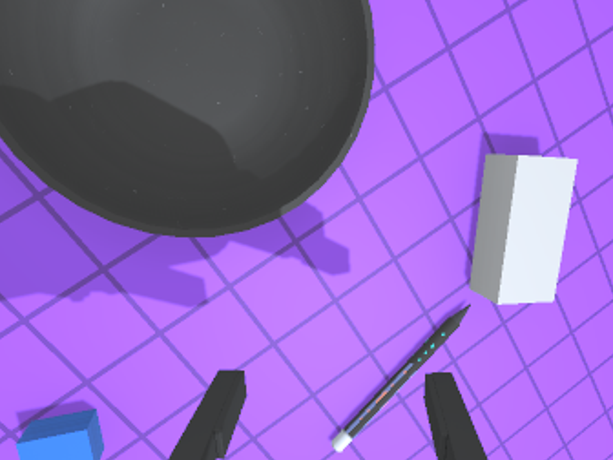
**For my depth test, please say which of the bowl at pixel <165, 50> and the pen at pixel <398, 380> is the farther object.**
pen

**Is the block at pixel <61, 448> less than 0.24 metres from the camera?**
Yes.

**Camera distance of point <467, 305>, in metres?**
0.230

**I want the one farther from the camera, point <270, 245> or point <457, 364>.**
point <457, 364>

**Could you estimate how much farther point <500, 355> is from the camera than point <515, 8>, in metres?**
0.037

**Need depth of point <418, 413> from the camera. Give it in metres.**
0.241

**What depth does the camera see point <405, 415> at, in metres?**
0.239

